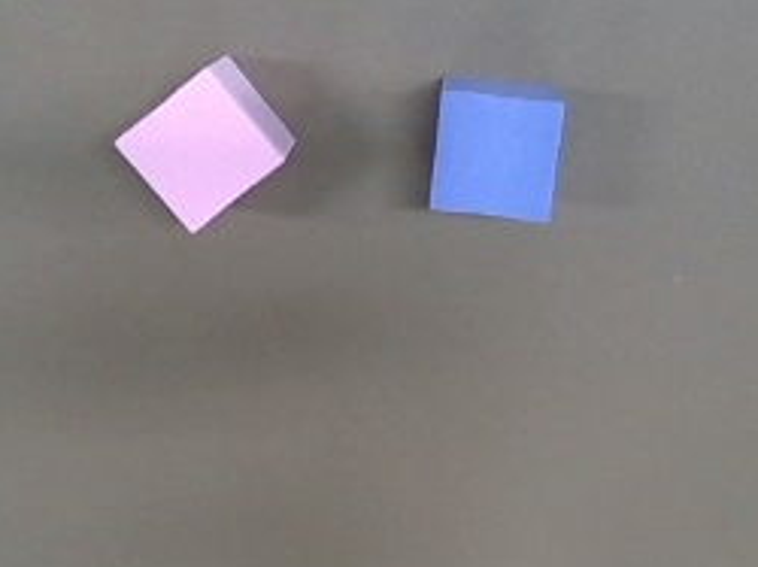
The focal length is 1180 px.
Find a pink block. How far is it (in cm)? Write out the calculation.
Position in the image: (210, 140)
Endpoints: (171, 98), (245, 191)
Size in the image = sqrt((245 - 171)^2 + (191 - 98)^2) = 119 px
Real size ≈ 5.7 cm
Distance = focal length * real size / size in the image = 1180 * 5.7 / 119 = 56.5 cm
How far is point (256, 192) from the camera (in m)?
0.640
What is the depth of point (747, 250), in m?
0.632
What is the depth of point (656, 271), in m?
0.638
